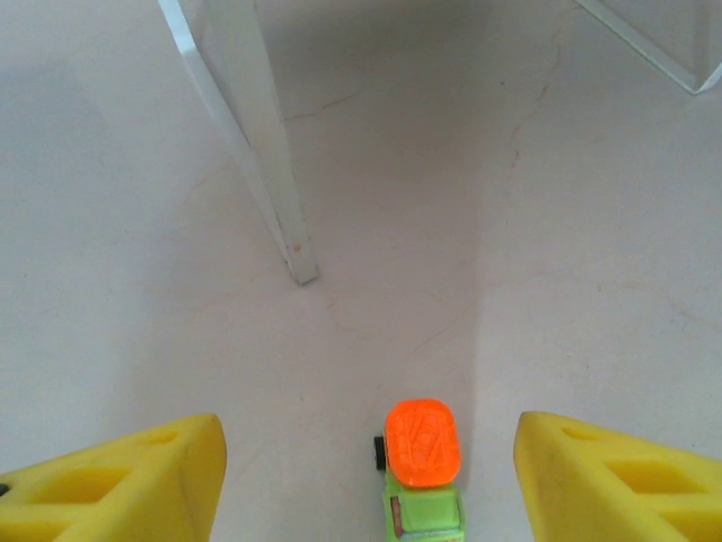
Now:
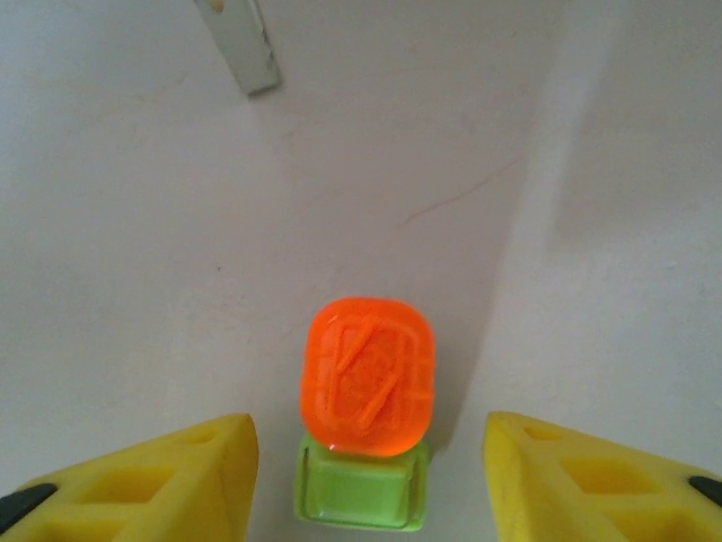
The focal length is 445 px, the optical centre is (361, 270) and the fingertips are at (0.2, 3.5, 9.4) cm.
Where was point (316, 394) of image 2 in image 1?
[399, 456]
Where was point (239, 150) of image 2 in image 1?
[300, 320]
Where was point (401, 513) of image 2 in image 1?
[455, 517]
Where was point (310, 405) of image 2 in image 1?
[398, 464]
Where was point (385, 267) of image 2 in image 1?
[406, 381]
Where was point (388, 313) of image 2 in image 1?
[427, 405]
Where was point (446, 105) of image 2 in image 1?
[422, 277]
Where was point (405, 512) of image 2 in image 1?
[457, 516]
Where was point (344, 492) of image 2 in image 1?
[423, 509]
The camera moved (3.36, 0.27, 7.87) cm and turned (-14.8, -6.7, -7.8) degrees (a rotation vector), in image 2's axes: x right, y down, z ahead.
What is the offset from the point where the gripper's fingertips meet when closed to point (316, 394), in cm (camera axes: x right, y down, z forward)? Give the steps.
In image 1: (399, 456)
Lens distortion: small
With the camera's turn undone = (399, 456) rotated by (14.8, 6.7, 7.8) degrees = (431, 340)
Shift in x = 431 - 316 = 115 px
Pixels from centre = 431 - 361 = 70 px
Depth = (focal length * move right - pixels from centre * move ahead) / shift = (445 * 3.36 - 70 * 7.87) / 115 = (1495.2 - 550.9) / 115 = 944.3 / 115 = 8.2 cm
Right of the camera = (x - centre x) * depth / focal length = (316 - 361) * 8.2 / 445 = -0.8 cm
Down from the camera = (y - centre y) * depth / focal length = (394 - 270) * 8.2 / 445 = 2.3 cm
Offset = (right, down, depth) - fingertips = (-0.8, 2.3, 8.2) - (0.2, 3.5, 9.4) = (-1.0, -1.2, -1.2) cm
Would closing now pinch that exact spot? maybe
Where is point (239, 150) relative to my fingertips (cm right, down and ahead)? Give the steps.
In image 1: (300, 320)
Lens distortion: small
With the camera's turn undone = (300, 320) rotated by (14.8, 6.7, 7.8) degrees = (354, 199)
Shift in x = 354 - 239 = 115 px
Pixels from centre = 354 - 361 = -7 px
Depth = (focal length * move right - pixels from centre * move ahead) / shift = (445 * 3.36 - (-7) * 7.87) / 115 = (1495.2 - (-55.09)) / 115 = 1550.29 / 115 = 13.5 cm
Right of the camera = (x - centre x) * depth / focal length = (239 - 361) * 13.5 / 445 = -3.7 cm
Down from the camera = (y - centre y) * depth / focal length = (150 - 270) * 13.5 / 445 = -3.6 cm
Offset = (right, down, depth) - fingertips = (-3.7, -3.6, 13.5) - (0.2, 3.5, 9.4) = (-3.9, -7.1, 4.1) cm
Would closing now pinch that exact spot? no
